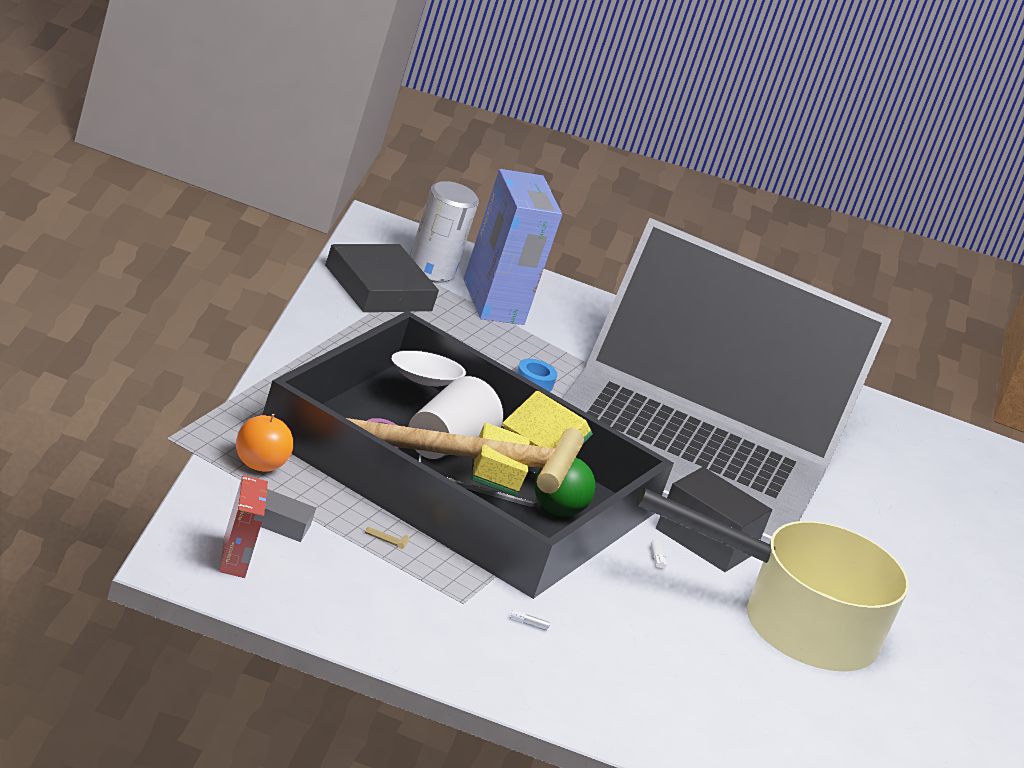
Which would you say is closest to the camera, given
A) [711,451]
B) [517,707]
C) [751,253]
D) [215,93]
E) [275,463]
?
[517,707]

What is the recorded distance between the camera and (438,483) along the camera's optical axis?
3.604 meters

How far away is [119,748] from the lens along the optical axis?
4621mm

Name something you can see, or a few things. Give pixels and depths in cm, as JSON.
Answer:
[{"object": "hammer", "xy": [472, 447], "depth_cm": 366.5}, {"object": "battery", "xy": [530, 620], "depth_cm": 353.1}]

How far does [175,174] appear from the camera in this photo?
6.215 metres

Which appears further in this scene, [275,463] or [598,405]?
[598,405]

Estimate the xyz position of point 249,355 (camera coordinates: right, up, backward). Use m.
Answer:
(-0.478, 0.052, -5.715)

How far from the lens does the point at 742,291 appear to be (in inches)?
159.63

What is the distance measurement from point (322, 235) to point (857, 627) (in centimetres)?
276.3

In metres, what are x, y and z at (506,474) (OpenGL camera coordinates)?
(-0.006, -0.105, -3.648)

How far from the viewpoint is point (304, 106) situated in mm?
6094

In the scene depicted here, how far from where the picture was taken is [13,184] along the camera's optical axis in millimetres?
6010

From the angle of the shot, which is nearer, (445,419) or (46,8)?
(445,419)

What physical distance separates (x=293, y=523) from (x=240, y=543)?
0.397 feet

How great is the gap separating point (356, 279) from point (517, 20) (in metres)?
2.859

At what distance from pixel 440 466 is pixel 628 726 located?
0.480 m

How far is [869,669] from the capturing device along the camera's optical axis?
12.030 ft

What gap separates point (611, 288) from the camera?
637.1 cm
